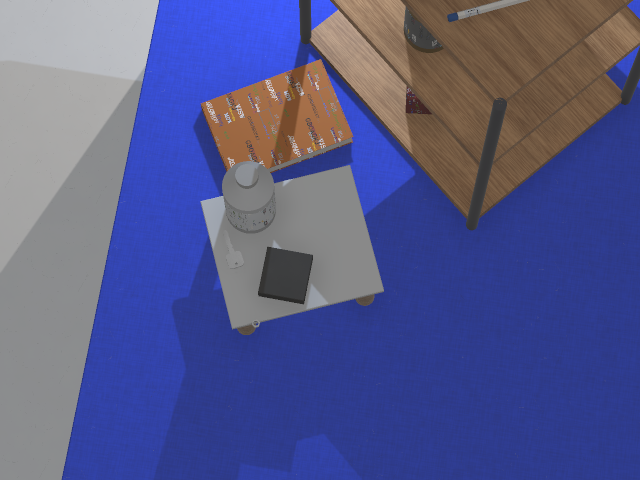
camera range to the bottle at (249, 197) (metres)	2.7
viewer distance to the box at (285, 275) (metres)	2.8
line length the book at (279, 119) to the point at (565, 467) (metres)	0.6
distance between the box at (285, 275) and the point at (513, 464) (metres)	0.4
est. distance the point at (332, 233) to the point at (304, 463) (metres)	0.3
